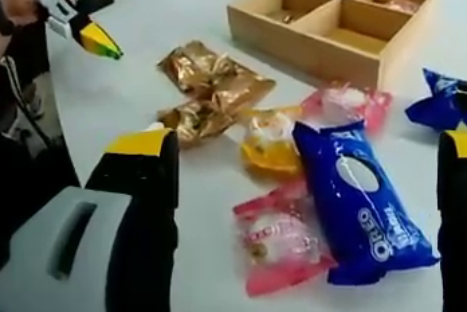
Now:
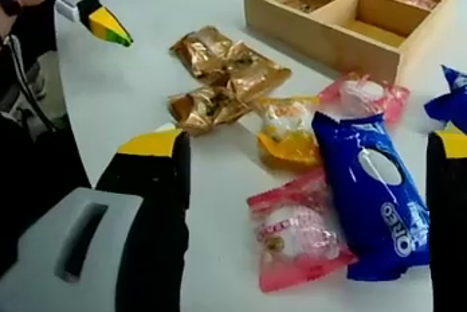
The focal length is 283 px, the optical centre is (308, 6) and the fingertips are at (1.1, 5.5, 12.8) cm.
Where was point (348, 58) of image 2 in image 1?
[330, 66]
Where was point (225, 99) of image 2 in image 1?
[210, 112]
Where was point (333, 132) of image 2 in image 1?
[314, 141]
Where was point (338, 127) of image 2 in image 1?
[318, 135]
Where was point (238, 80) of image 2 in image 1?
[223, 92]
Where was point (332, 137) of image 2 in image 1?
[312, 146]
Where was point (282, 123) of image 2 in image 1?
[265, 133]
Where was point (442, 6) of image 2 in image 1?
[424, 8]
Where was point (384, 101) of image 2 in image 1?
[365, 108]
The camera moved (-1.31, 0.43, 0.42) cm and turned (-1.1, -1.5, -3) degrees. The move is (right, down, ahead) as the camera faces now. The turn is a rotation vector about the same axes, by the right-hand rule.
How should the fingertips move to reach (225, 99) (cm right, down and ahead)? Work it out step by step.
In image 1: (210, 112)
Lens distortion: too large to triangulate
Depth: about 20.9 cm
Right of the camera: about -6.6 cm
Down from the camera: about 7.4 cm
From the fingertips = (right, down, depth) - fingertips = (-6.6, 7.4, 20.9) - (1.1, 5.5, 12.8) = (-7.7, 1.9, 8.1) cm
Would closing now pinch that exact spot? no
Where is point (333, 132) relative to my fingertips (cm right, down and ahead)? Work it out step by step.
In image 1: (314, 141)
Lens distortion: too large to triangulate
Depth: about 16.2 cm
Right of the camera: about 1.5 cm
Down from the camera: about 7.8 cm
From the fingertips = (right, down, depth) - fingertips = (1.5, 7.8, 16.2) - (1.1, 5.5, 12.8) = (0.4, 2.3, 3.4) cm
Would closing now pinch that exact spot? no
